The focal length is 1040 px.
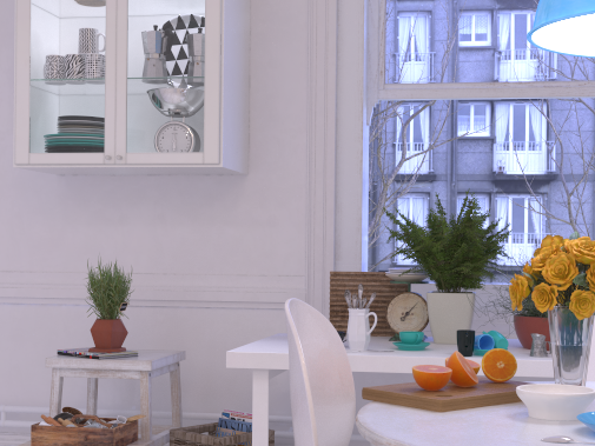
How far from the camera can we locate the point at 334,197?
4172mm

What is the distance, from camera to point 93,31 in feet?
13.0

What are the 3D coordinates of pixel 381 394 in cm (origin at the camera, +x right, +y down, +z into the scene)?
(17, 34, 208)

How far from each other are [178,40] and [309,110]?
604mm

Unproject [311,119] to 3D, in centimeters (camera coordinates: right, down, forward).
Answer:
(6, -41, 419)

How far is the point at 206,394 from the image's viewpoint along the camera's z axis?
4.25 m

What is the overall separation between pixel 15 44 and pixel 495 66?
188cm

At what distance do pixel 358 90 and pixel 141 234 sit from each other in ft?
3.50

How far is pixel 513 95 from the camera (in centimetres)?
417

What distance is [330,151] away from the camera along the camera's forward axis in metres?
4.18

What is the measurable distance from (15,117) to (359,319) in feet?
5.37

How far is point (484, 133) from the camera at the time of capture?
7.36 metres

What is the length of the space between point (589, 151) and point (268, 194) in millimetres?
3698

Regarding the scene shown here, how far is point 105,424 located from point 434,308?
1.20 m

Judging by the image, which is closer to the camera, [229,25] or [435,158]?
[229,25]

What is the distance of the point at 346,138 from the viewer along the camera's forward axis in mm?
4205

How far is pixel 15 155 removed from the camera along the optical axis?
4021 mm

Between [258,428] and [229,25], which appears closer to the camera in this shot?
[258,428]

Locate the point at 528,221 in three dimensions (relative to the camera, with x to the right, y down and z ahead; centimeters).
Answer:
(162, -1, 728)

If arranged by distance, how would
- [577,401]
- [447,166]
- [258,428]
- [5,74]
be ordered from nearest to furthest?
[577,401] → [258,428] → [5,74] → [447,166]

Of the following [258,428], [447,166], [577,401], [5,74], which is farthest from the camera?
[447,166]

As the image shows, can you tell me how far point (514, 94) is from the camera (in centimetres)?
417
